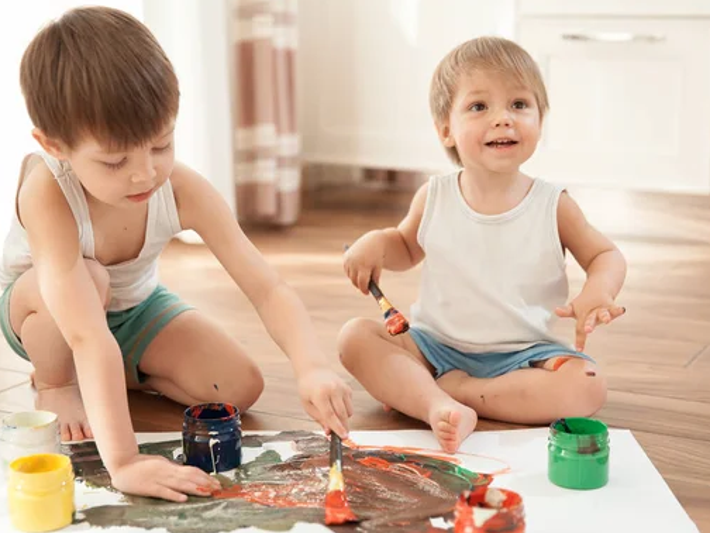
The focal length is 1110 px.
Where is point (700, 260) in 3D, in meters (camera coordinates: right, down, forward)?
(0.68, -0.01, 2.18)

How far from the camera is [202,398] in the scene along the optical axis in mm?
1343

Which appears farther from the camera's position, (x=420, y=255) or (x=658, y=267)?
(x=658, y=267)

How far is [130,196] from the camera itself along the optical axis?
3.60 ft

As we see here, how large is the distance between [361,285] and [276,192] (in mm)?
1147

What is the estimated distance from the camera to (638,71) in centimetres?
229

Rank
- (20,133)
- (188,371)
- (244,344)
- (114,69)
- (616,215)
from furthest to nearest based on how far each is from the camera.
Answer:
(616,215), (20,133), (244,344), (188,371), (114,69)

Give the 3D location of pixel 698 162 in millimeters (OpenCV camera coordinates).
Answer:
(706, -213, 2286)

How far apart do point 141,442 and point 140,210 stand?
26 cm

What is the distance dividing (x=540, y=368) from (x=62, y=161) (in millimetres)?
584

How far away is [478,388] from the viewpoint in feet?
4.27

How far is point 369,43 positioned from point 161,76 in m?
1.66

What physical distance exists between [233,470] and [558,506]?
1.07 feet

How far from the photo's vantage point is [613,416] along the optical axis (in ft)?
4.32

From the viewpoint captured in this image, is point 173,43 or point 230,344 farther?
point 173,43

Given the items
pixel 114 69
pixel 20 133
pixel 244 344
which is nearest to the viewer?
pixel 114 69

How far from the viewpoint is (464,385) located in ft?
4.31

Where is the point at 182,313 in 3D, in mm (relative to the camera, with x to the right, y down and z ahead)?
(-217, 59, 1402)

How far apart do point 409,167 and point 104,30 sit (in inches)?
65.4

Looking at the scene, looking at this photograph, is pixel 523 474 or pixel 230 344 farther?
pixel 230 344

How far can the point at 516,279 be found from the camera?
1324 mm

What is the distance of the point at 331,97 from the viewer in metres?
2.75

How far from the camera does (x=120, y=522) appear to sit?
1.01 metres
